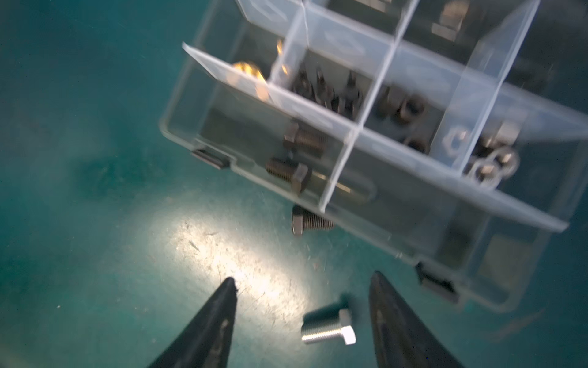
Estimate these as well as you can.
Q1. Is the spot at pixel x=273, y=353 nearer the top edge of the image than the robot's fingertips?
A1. no

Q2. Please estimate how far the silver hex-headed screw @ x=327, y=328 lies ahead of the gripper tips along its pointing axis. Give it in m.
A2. 0.051m

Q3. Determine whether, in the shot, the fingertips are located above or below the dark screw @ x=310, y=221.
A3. below

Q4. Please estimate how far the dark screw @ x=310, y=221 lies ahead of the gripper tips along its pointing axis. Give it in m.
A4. 0.091m

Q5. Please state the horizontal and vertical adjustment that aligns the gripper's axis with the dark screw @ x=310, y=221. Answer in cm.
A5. right by 1.1cm / down by 2.9cm

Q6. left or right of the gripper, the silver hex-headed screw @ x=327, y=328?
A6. right

